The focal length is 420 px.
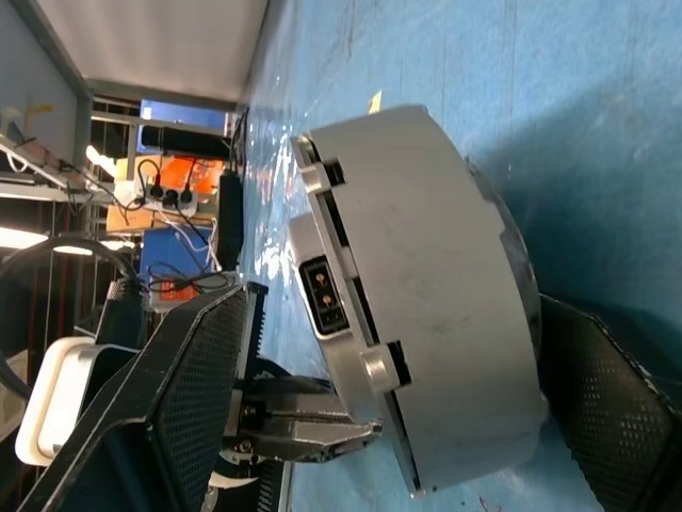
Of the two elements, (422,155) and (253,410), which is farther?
(253,410)

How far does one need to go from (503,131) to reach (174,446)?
0.384 ft

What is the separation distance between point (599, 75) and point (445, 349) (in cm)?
7.4

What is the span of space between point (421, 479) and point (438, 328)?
0.032 metres

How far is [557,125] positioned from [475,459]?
0.267ft

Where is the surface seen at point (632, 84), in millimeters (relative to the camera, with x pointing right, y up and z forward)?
(62, 36, 87)

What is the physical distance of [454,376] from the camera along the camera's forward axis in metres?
0.072

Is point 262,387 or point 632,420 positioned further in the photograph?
point 262,387

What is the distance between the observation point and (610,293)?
9.0cm

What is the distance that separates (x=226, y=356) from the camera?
8.9 cm

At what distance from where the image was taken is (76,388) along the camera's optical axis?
142 millimetres

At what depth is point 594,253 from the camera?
0.093 m

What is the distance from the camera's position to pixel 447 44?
15.8cm

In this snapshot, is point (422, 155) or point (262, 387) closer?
point (422, 155)

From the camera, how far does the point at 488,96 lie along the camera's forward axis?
0.437 ft

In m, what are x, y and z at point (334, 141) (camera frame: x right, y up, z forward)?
(0.000, 0.025, 0.089)

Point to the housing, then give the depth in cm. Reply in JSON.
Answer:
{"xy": [427, 288], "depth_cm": 7.3}

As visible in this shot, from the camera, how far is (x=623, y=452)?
0.066m
